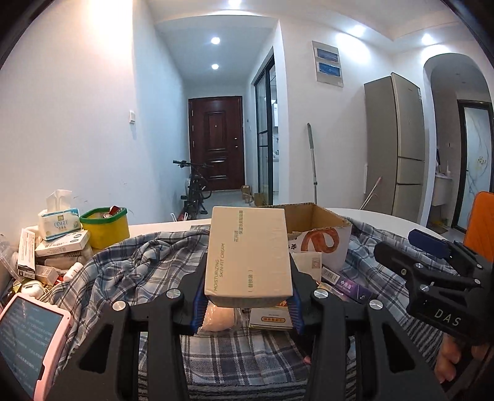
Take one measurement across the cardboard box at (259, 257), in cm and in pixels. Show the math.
Actual size ≈ 4.0 cm
Endpoints: (207, 256), (289, 259)
Apparent size = √((289 − 207)² + (259 − 256)²) = 82 px
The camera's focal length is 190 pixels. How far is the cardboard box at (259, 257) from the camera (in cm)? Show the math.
Distance from the camera = focal length × actual size / apparent size = 190 × 4.0 / 82 = 9.3 cm
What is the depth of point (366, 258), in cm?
29.0
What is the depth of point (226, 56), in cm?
216.7
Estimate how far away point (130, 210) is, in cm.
113.1
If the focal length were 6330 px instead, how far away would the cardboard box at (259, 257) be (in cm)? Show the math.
Distance from the camera = focal length × actual size / apparent size = 6330 × 4.0 / 82 = 308.8 cm
